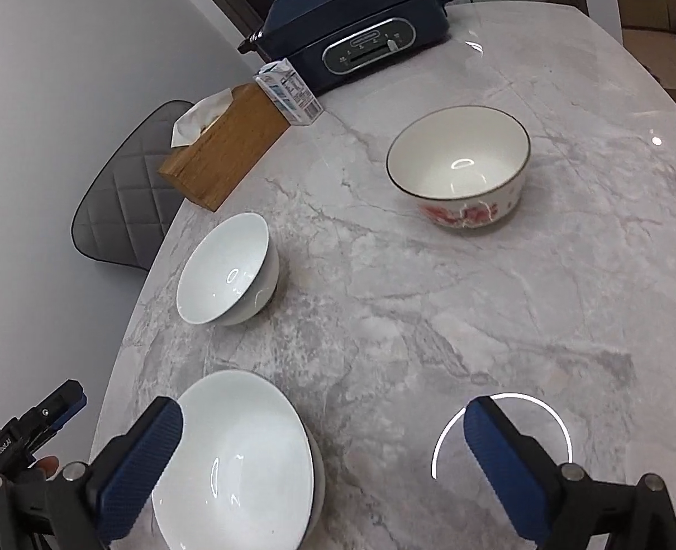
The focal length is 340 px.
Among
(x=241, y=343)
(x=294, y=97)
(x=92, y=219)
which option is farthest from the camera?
(x=92, y=219)

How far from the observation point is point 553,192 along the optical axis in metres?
0.247

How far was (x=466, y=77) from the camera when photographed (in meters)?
0.392

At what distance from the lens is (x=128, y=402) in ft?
1.237

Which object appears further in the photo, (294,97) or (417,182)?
(294,97)

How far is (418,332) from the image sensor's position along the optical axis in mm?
245

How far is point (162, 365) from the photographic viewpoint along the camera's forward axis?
37.6 centimetres

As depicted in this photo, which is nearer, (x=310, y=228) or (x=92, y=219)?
(x=310, y=228)

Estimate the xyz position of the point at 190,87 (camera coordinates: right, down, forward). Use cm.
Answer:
(-60.2, -79.7, 118.7)

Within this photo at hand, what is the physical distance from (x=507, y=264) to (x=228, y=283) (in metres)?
0.272

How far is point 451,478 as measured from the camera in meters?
0.178

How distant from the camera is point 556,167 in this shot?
0.842 feet

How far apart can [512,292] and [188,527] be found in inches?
11.98

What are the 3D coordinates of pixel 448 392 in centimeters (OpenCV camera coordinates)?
(7.5, 7.7, 21.0)

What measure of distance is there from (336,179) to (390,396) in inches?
10.21

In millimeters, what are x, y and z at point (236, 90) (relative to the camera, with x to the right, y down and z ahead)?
(-178, -336, 537)

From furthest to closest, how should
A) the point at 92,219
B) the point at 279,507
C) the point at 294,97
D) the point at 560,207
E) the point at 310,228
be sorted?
1. the point at 92,219
2. the point at 294,97
3. the point at 310,228
4. the point at 560,207
5. the point at 279,507

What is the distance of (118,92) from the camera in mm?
883

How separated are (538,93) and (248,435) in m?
0.477

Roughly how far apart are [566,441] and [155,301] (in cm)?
51.9

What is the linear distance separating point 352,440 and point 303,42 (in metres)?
0.542

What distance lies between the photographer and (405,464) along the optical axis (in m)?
0.196

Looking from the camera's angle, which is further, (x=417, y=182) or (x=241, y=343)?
(x=241, y=343)
